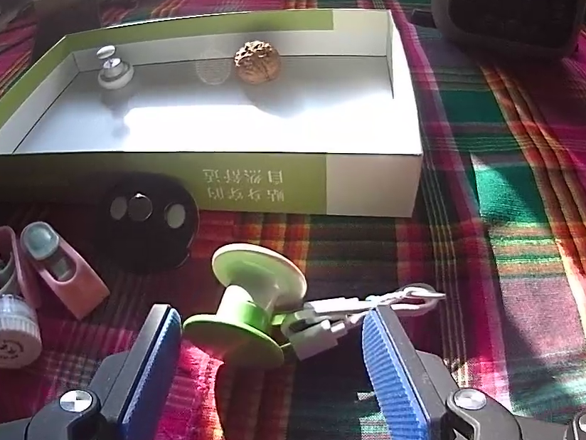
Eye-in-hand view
If a text caption were centered exactly between the green spool at [249, 308] and the small white knob at [114, 75], on which side of the caption would the green spool at [249, 308] be: left or right?
Right
Would the small white knob at [114, 75] need a longer hook than the green spool at [249, 308] to pull it in to the camera?
Yes
If this photo were flipped vertically, which side would the white cap at [8, 333] be on, right or left?
Left
The arm nudges the white cap at [8, 333] directly toward the walnut at [257, 61]. In which image direction does the white cap at [8, 333] move, left or right?
Right
For a loop over y counting down from height-1 in top-left-origin pixel coordinates, which is reached first, the white cap at [8, 333] or the walnut at [257, 61]?
The white cap
If the two were slid sideways, each keeping its distance from the camera, until they overlapped in the picture, which of the white cap at [8, 333] or the small white knob at [114, 75] would be on top?
The white cap
